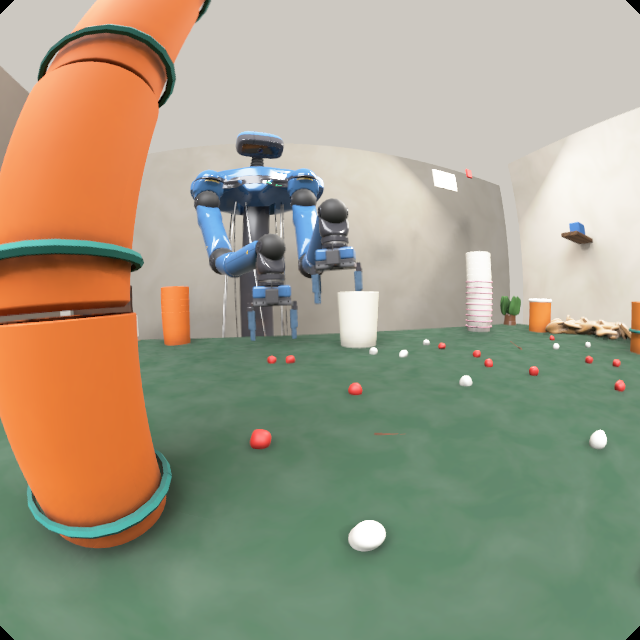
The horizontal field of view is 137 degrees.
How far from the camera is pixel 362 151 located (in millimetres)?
2017

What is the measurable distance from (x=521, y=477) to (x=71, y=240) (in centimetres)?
27.0

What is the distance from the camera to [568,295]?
144.1 cm

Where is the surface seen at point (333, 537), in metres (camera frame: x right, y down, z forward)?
(0.007, 0.109, 0.103)

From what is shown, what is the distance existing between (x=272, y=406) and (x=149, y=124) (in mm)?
279

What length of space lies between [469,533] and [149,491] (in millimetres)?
168

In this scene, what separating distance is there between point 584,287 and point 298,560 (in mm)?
2342

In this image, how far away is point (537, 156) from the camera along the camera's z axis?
4.795 feet

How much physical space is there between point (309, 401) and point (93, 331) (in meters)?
0.249

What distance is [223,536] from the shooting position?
99 millimetres

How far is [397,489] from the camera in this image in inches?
5.45

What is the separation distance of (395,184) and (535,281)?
59.82 inches

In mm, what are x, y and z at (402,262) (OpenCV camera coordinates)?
(699, -487, 2154)

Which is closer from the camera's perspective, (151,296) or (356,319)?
(356,319)

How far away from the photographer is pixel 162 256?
1787 millimetres

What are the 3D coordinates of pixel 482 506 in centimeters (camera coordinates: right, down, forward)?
(9.4, 10.7, 10.7)

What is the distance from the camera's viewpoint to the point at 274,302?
62.5 cm

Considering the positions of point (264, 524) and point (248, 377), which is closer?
point (264, 524)

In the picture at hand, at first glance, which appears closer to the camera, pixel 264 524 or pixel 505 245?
pixel 264 524

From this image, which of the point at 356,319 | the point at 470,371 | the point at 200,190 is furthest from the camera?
the point at 200,190

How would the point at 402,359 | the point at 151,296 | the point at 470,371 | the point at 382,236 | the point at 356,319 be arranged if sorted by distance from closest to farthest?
the point at 470,371, the point at 402,359, the point at 356,319, the point at 151,296, the point at 382,236

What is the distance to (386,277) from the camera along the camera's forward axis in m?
2.135

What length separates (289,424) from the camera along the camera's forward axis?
239 millimetres
